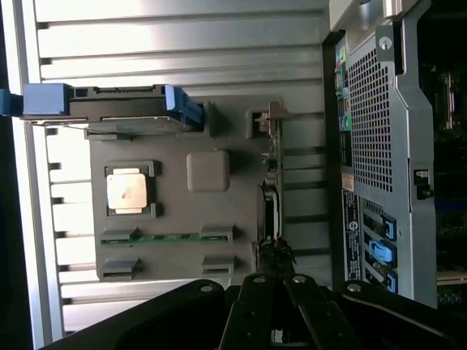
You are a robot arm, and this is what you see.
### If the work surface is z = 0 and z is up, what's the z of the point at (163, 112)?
16 centimetres

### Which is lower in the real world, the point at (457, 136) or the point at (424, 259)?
The point at (457, 136)

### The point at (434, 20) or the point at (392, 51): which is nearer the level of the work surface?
The point at (434, 20)

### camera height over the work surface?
37 centimetres

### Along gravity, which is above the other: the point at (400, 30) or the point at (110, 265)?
The point at (400, 30)

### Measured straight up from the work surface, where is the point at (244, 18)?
0 centimetres

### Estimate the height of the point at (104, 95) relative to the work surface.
16 centimetres

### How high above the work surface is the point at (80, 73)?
0 centimetres

